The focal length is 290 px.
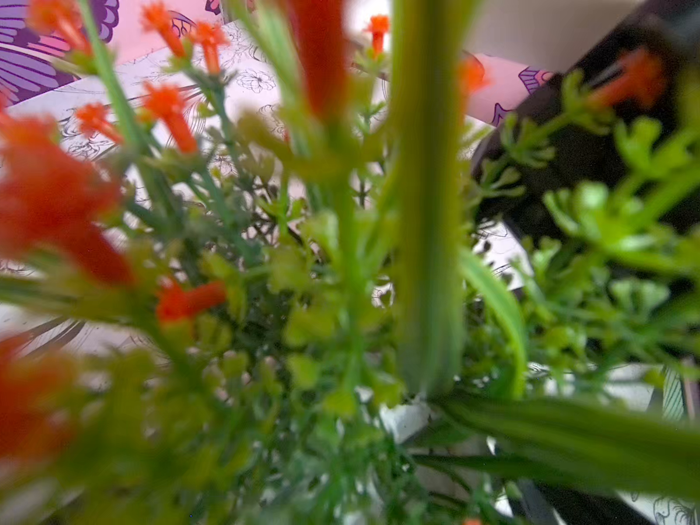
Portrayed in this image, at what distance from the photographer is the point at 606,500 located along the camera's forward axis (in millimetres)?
61

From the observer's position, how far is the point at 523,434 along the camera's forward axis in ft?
0.202

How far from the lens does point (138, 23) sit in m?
0.413

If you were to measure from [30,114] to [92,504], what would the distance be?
0.448 m

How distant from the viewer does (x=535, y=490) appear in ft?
0.259

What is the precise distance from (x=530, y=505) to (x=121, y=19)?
2.005ft

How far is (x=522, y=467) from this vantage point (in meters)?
0.069

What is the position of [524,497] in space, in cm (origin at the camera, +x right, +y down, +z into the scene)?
(4.9, 6.1, 8.3)

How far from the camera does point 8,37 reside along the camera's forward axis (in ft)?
1.048

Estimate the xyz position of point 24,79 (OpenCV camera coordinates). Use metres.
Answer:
(-0.388, -0.205, 0.346)

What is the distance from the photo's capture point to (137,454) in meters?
0.066

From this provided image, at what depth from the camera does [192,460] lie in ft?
0.249

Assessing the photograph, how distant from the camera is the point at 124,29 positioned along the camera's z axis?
405 millimetres

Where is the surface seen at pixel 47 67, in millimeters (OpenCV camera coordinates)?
(-373, -226, 357)
